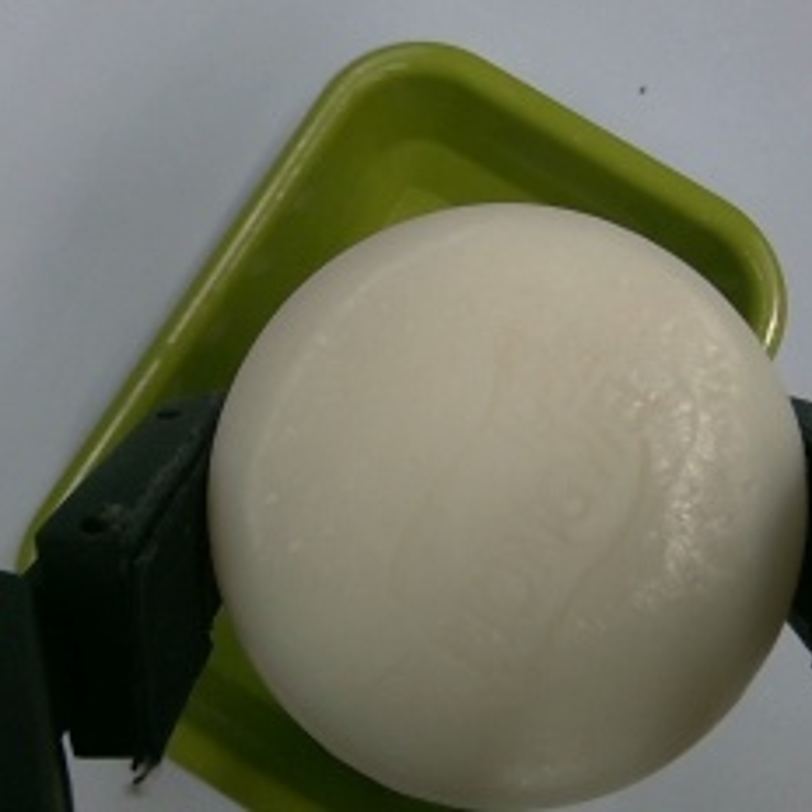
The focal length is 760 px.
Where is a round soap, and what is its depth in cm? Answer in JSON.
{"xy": [509, 495], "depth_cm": 7.4}
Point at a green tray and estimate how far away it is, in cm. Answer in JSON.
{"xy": [425, 138], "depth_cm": 15.6}
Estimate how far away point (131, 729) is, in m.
0.07
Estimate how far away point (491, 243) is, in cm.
8.0
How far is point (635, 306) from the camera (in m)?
0.08
